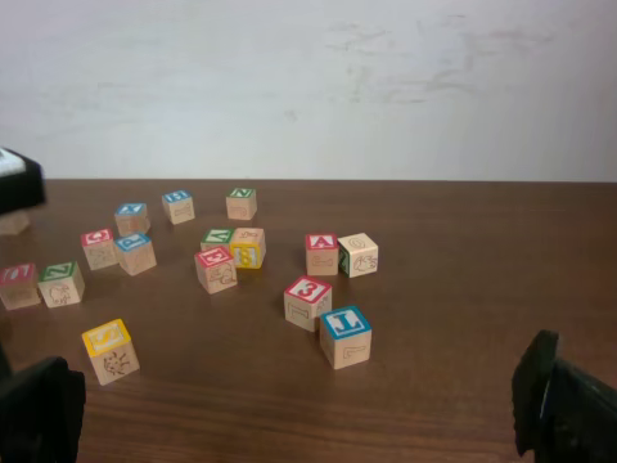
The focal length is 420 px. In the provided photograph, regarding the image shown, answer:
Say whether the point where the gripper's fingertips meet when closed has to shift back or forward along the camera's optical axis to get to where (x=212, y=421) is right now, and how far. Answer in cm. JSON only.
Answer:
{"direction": "forward", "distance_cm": 18.1}

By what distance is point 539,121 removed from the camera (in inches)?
22.28

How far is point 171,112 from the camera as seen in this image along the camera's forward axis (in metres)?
0.59

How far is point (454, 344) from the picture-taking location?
337 mm

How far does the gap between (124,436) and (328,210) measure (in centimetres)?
35.3

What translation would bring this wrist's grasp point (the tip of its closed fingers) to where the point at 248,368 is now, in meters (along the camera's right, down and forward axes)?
(-0.039, 0.070, 0.221)

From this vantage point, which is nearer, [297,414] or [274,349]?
[297,414]

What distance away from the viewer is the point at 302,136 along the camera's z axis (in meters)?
0.60

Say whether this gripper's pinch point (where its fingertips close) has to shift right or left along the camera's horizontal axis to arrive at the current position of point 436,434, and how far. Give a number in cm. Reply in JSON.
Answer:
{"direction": "right", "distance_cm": 8.7}

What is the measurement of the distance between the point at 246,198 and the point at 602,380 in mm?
378

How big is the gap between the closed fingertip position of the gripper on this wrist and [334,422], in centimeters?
20.4

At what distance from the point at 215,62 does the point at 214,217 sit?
0.694 feet

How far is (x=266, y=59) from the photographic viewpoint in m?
0.55

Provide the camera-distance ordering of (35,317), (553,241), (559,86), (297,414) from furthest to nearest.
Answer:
1. (559,86)
2. (553,241)
3. (35,317)
4. (297,414)

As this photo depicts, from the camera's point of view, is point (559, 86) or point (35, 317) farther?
point (559, 86)

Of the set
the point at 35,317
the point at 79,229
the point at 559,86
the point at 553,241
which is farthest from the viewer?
the point at 559,86

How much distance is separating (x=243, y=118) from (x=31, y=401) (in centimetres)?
55.4

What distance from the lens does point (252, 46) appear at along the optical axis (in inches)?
21.25

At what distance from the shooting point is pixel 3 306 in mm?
379

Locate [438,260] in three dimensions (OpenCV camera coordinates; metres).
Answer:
(0.133, 0.030, 0.439)

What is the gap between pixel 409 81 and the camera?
1.808 feet

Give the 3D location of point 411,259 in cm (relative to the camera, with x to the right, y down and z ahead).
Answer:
(10.6, 2.9, 44.2)

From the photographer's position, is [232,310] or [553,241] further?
[553,241]

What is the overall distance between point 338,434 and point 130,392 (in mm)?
152

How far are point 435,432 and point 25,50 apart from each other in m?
0.68

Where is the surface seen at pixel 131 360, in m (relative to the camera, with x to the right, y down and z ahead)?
(-0.135, 0.098, 0.308)

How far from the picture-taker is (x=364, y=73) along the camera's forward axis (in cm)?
54.8
